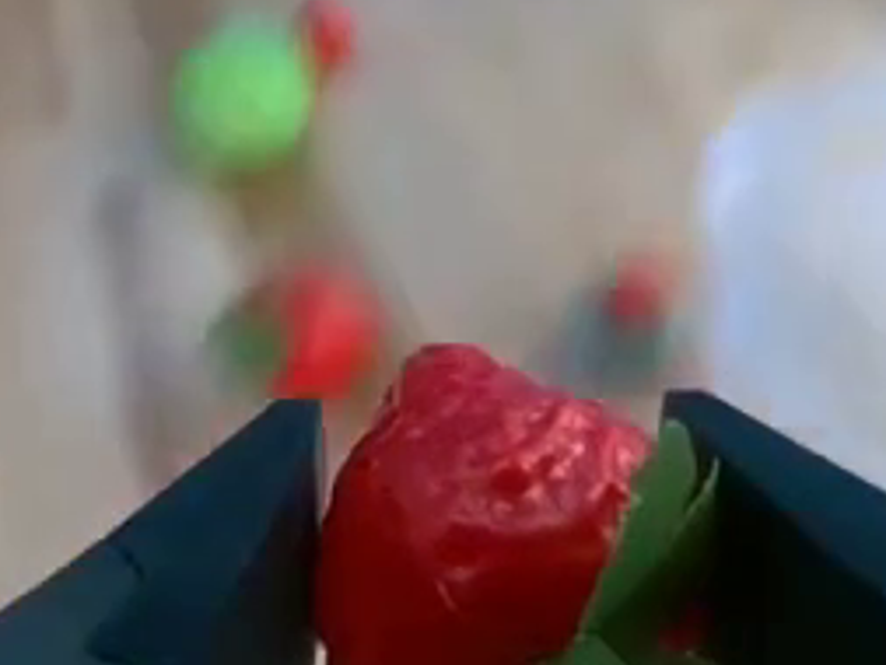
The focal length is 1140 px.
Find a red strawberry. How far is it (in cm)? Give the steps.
Position in the image: (474, 512)
Edge pixels: (333, 495), (578, 607)
Size in the image = √((578 - 333)² + (607 - 495)²) = 269 px
Actual size ≈ 2.1 cm
Distance from the camera = focal length × actual size / size in the image = 1140 × 2.1 / 269 = 8.9 cm
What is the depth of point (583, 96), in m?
0.421
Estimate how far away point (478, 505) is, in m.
0.087
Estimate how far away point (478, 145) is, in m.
0.407
